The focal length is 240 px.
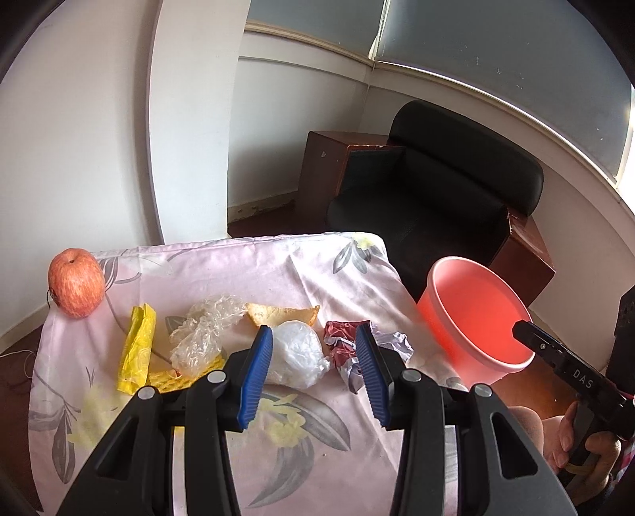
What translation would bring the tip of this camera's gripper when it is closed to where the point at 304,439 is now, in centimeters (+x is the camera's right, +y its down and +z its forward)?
(-1.0, 11.4, 4.6)

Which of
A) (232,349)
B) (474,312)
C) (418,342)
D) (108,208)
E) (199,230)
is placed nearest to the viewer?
(232,349)

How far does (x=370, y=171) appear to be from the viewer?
890mm

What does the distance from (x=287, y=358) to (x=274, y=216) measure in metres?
1.174

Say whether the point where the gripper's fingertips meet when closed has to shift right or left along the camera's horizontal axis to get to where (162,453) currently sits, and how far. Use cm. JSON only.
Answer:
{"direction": "left", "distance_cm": 4.4}

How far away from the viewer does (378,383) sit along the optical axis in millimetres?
78

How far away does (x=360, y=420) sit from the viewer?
0.648 ft

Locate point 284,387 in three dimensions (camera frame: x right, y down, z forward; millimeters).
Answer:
(-29, 111, 212)

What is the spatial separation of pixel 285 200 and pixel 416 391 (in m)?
1.404

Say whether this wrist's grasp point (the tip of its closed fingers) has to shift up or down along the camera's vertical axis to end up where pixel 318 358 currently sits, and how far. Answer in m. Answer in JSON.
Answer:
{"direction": "down", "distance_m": 0.042}

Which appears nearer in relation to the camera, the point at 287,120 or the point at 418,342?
the point at 418,342

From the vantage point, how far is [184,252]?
295 mm

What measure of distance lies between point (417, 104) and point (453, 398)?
1.341 meters

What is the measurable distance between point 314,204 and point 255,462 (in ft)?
2.790

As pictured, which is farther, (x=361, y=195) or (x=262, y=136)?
(x=262, y=136)

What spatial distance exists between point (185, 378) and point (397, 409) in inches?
7.54

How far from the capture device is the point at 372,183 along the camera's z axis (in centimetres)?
95.6

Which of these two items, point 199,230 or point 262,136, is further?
point 262,136

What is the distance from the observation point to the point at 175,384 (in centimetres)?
17.4

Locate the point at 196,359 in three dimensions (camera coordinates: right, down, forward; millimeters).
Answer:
(-96, 72, 171)

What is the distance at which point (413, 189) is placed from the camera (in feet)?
3.319

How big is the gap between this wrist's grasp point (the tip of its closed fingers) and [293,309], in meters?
0.144

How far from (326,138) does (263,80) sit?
472 millimetres

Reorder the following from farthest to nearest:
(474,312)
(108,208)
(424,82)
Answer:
1. (424,82)
2. (108,208)
3. (474,312)

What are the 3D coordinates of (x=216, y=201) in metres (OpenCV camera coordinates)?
(-0.368, -0.253, 0.826)

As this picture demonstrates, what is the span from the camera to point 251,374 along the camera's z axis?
81 millimetres

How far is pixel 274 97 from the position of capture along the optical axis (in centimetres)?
91.9
